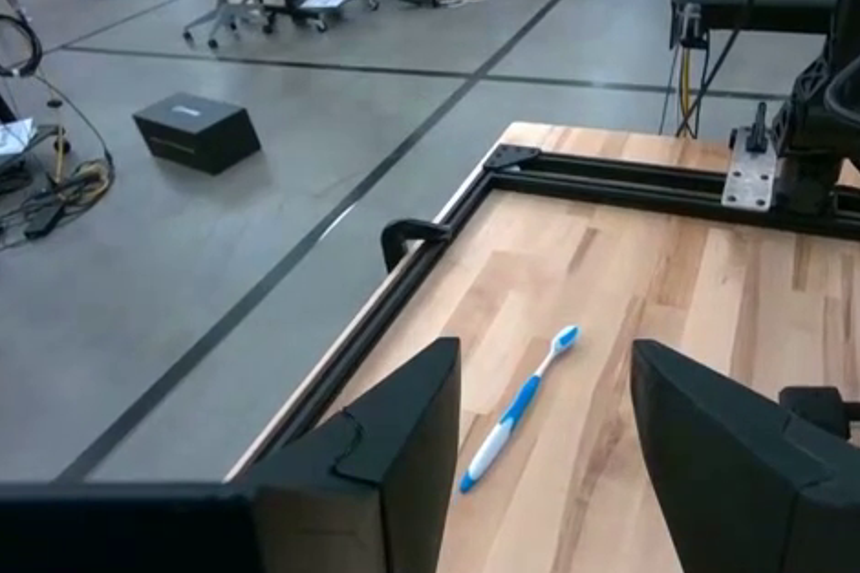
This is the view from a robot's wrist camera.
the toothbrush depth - 0.54 m
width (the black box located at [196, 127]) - 0.32 m
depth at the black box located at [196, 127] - 2.58 m
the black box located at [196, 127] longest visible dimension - 0.61 m
